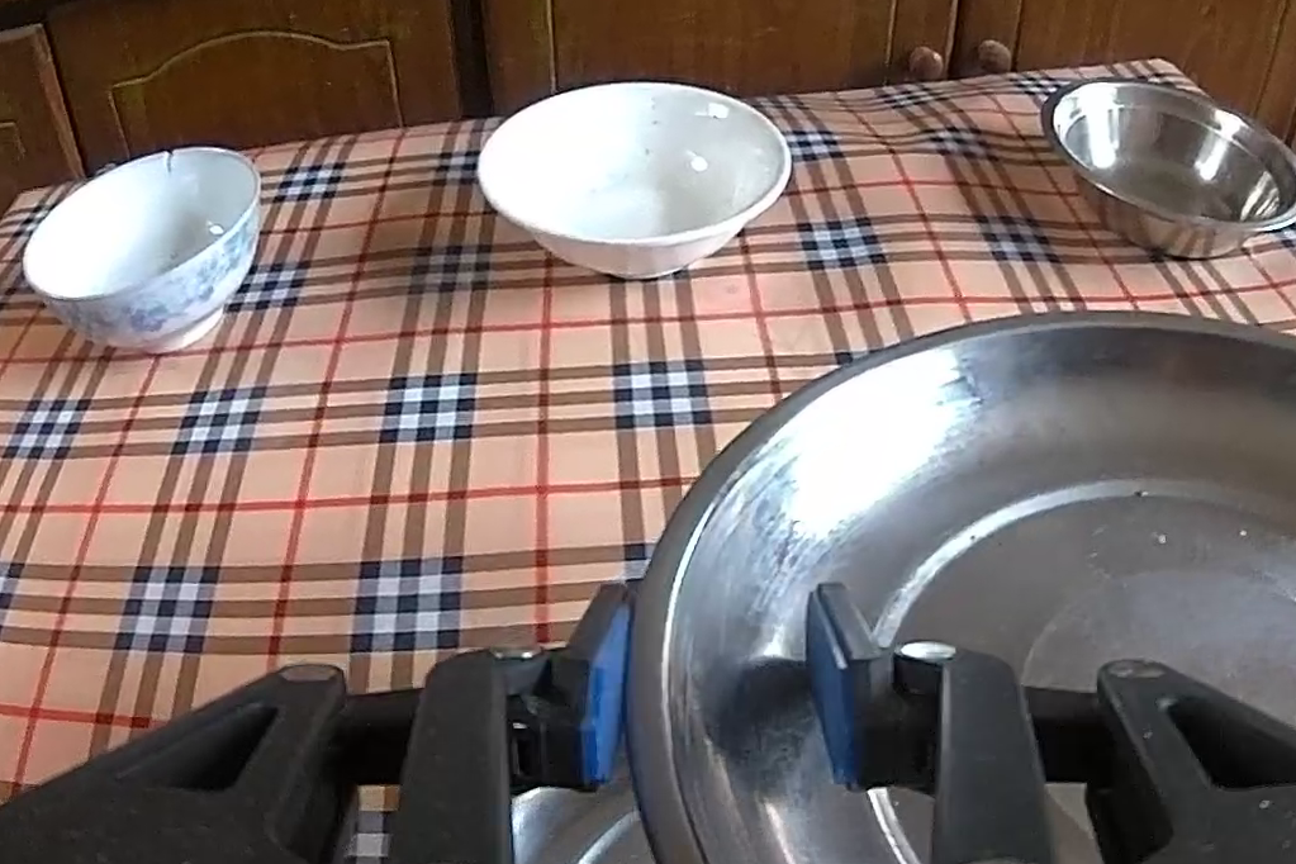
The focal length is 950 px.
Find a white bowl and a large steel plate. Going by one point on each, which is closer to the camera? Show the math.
White bowl: at (634, 175), depth ≈ 51.3 cm
Large steel plate: at (1176, 540), depth ≈ 19.2 cm
Compare the depths: 19.2 < 51.3
Closer: large steel plate
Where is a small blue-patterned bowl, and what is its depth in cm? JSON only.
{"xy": [143, 251], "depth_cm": 43.9}
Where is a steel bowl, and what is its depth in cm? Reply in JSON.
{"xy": [1176, 169], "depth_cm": 54.9}
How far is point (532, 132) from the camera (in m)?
0.49
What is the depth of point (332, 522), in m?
0.35
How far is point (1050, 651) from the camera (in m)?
0.17
